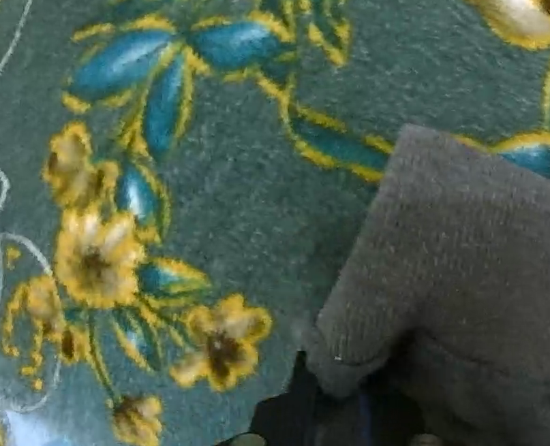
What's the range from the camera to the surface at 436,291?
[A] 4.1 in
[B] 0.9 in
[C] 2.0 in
[A]
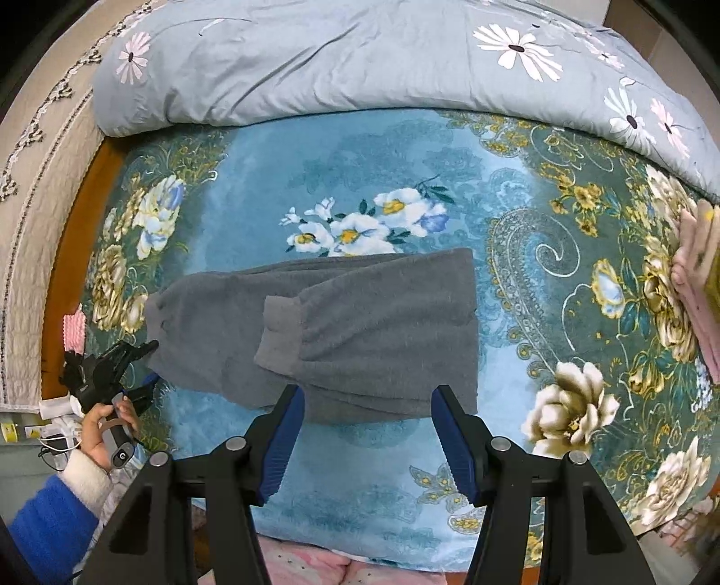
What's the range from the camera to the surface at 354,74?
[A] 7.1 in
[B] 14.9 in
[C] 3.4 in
[B]
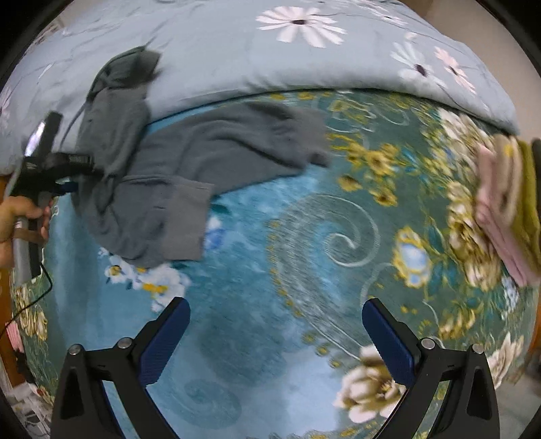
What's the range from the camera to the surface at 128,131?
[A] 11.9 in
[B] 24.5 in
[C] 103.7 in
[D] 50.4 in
[A]
